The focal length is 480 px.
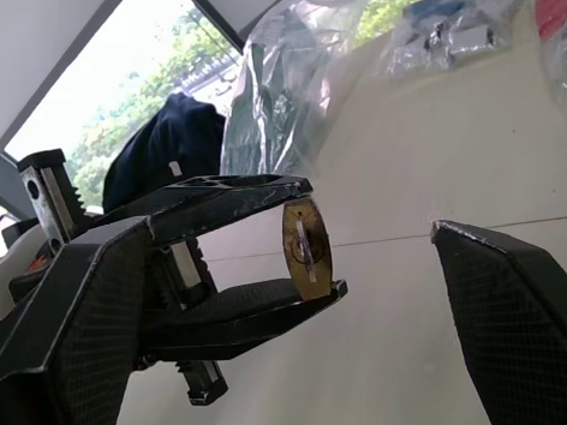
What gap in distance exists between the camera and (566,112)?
0.997 feet

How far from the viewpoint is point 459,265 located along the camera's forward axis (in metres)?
0.092

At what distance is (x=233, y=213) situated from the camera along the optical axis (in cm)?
12.0

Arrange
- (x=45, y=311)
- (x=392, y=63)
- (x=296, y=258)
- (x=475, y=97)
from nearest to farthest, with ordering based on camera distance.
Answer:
(x=45, y=311), (x=296, y=258), (x=475, y=97), (x=392, y=63)

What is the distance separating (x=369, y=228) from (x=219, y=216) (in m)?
0.274

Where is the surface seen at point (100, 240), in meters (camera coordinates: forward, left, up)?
(0.078, 0.031, -0.005)

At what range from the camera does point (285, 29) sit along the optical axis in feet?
1.953

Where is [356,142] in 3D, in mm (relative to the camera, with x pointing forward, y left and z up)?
(484, -73, 71)

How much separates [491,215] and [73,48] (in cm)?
95.7

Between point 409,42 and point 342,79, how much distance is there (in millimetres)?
109

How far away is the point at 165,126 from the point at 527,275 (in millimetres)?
977

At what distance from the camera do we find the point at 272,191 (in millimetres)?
120

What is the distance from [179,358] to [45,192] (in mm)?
63

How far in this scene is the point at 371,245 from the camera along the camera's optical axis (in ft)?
1.193

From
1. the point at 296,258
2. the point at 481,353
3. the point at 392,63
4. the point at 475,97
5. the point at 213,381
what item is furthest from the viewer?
the point at 392,63

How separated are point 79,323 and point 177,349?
0.074 metres

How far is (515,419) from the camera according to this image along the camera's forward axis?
0.074 meters

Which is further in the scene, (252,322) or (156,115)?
(156,115)

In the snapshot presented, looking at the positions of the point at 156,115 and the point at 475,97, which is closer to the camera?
the point at 475,97

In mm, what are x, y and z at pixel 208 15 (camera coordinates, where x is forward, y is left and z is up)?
(921, 148, 390)

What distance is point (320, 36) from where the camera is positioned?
576 mm

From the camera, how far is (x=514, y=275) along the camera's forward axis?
74mm

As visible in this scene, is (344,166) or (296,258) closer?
(296,258)
